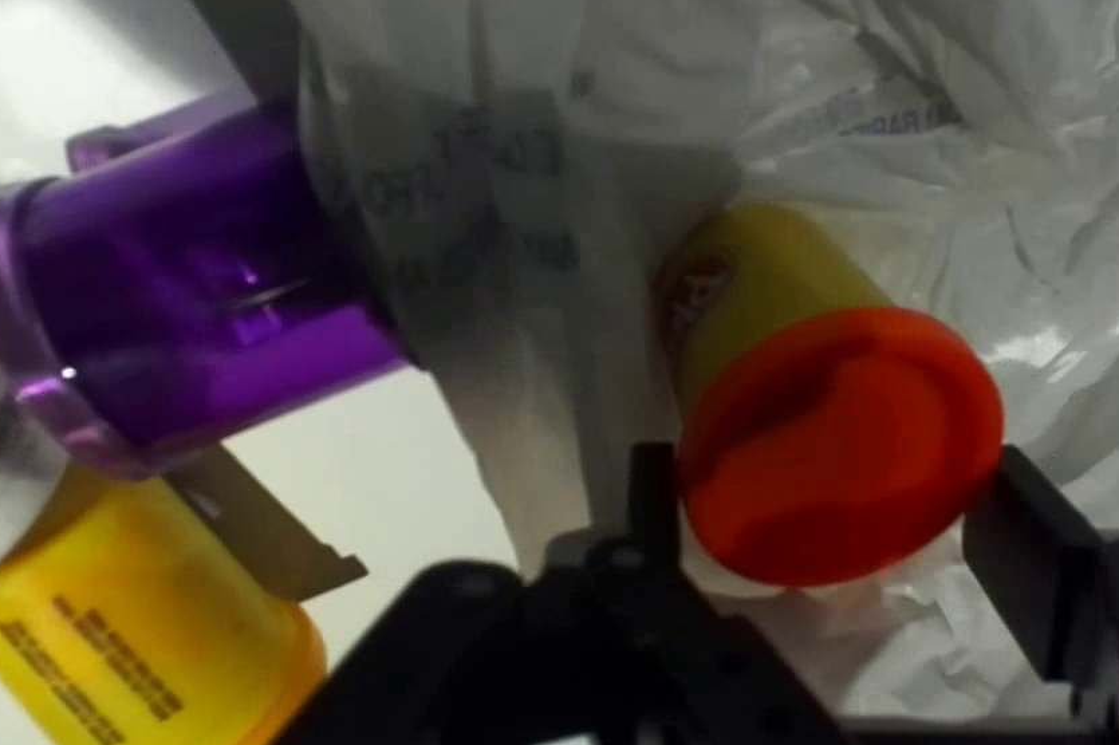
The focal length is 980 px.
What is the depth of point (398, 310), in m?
0.14
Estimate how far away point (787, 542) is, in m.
0.15
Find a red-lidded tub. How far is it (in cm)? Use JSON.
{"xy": [814, 403], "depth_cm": 14.3}
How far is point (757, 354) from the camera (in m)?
0.14
